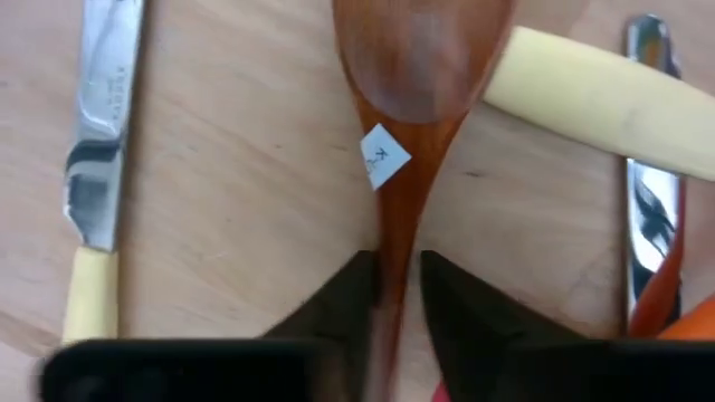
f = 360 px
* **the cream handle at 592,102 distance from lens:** 0.068 m
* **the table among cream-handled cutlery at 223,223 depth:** 0.084 m
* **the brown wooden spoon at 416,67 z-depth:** 0.079 m
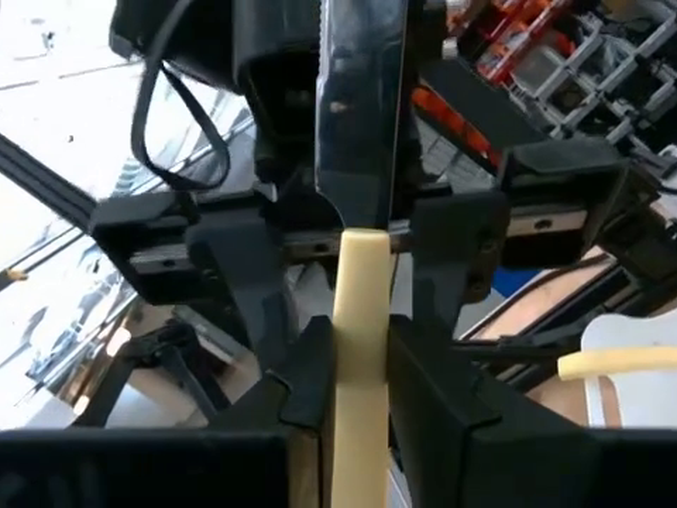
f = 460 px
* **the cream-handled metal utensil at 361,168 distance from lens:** 0.110 m
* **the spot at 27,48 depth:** 2.637 m
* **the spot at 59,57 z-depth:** 2.915 m
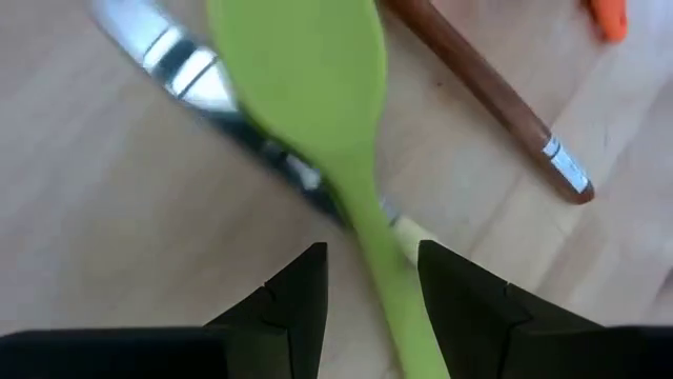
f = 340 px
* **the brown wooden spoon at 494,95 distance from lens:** 0.123 m
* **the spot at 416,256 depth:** 0.117 m
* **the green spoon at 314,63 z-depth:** 0.091 m
